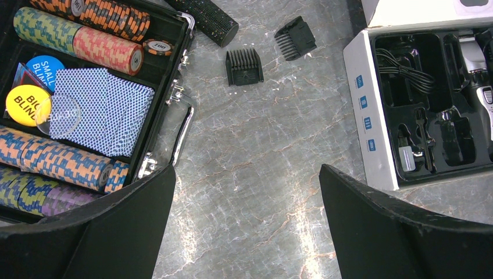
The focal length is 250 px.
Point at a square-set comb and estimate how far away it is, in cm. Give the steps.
Pixel: (295, 39)
Edge pixels: (286, 23), (303, 54)
Apparent size = sqrt((303 - 286)^2 + (54 - 23)^2) = 35 px
Physical size: about 5.0 cm
Depth = focal length * physical size / apparent size = 250 * 5.0 / 35 = 35.7 cm
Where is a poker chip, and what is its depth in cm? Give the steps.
Pixel: (158, 47)
Edge pixels: (143, 45), (173, 49)
Apparent size = sqrt((173 - 143)^2 + (49 - 45)^2) = 30 px
Physical size: about 3.6 cm
Depth = focal length * physical size / apparent size = 250 * 3.6 / 30 = 30.0 cm
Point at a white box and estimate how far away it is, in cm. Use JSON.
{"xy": [427, 14], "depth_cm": 32.7}
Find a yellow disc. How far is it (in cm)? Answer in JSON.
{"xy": [26, 96], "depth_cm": 29.8}
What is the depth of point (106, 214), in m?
0.079
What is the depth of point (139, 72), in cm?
32.9
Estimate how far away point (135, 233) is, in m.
0.097
